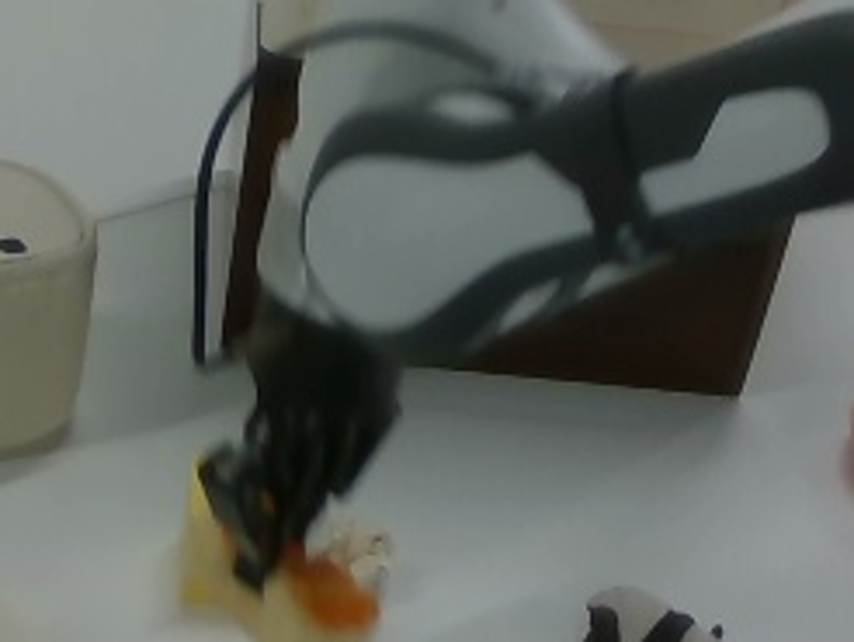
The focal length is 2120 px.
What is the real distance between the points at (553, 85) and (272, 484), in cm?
27.6
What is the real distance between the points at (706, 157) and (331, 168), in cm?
15.0
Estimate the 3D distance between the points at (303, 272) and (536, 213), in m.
0.20
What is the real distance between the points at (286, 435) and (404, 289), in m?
0.22
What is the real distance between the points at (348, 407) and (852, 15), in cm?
34.8
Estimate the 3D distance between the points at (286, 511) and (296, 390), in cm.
7.8
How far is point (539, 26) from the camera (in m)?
0.84
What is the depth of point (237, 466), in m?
0.98
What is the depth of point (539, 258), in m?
0.75
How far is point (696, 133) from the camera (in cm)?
70.2
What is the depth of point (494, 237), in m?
0.76
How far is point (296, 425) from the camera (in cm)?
98.7
